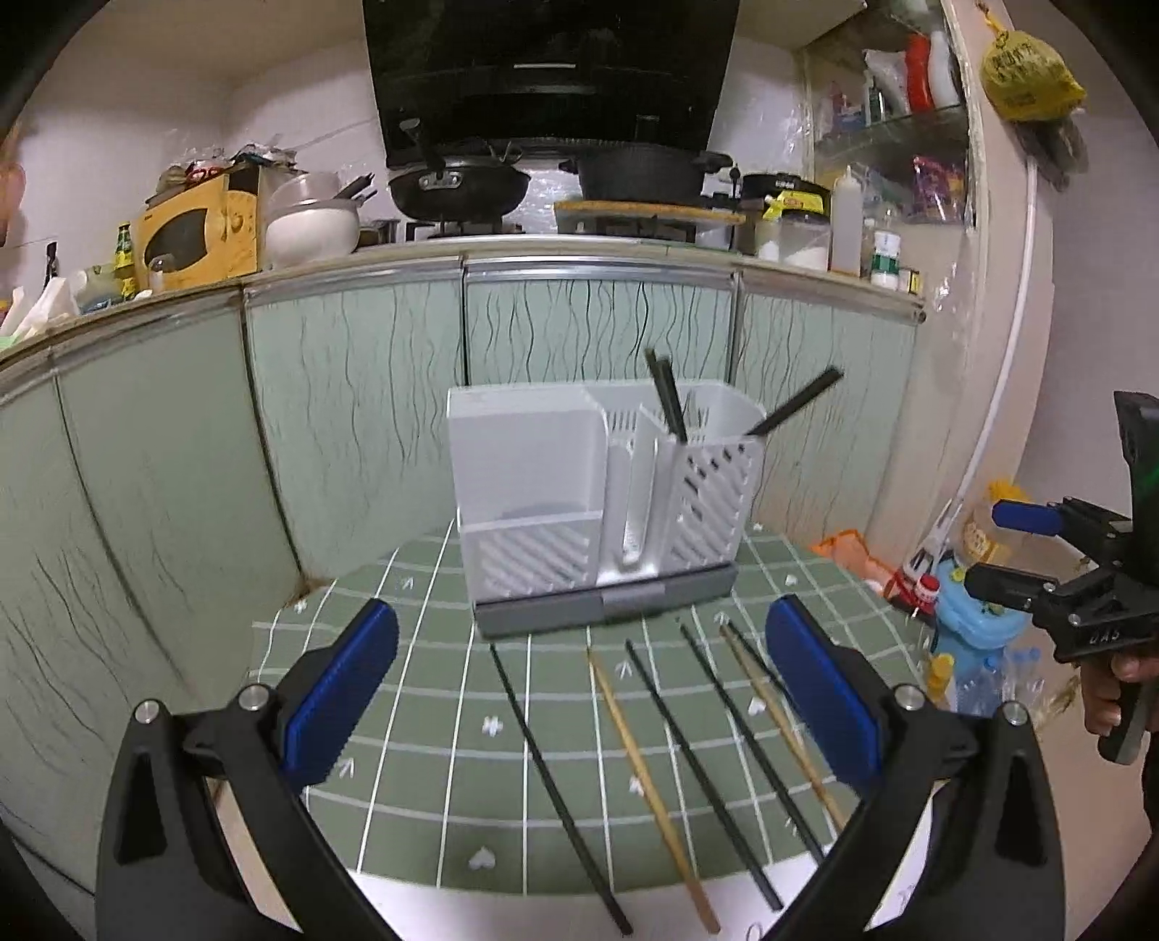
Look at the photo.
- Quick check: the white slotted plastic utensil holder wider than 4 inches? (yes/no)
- Yes.
